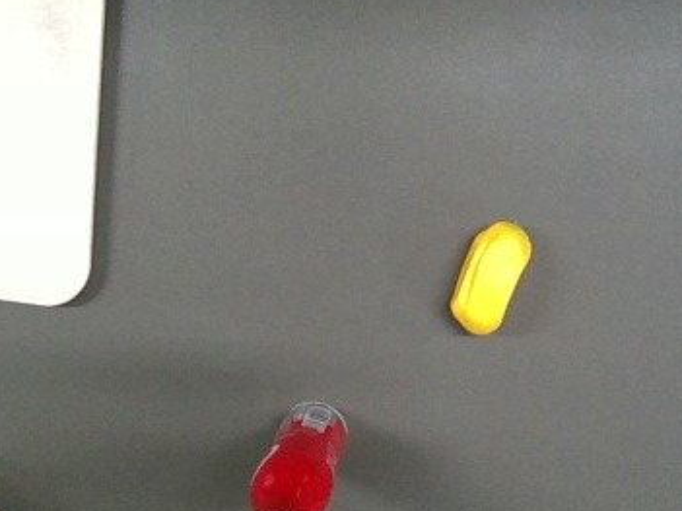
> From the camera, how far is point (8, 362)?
By my estimate, point (8, 362) is 60.6 centimetres from the camera.
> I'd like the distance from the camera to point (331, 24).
Point (331, 24) appears at a camera distance of 55.0 centimetres.
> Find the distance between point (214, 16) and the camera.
From the lens, point (214, 16) is about 55.7 centimetres away.
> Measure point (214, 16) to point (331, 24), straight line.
Measured point to point, point (214, 16) and point (331, 24) are 8.4 centimetres apart.
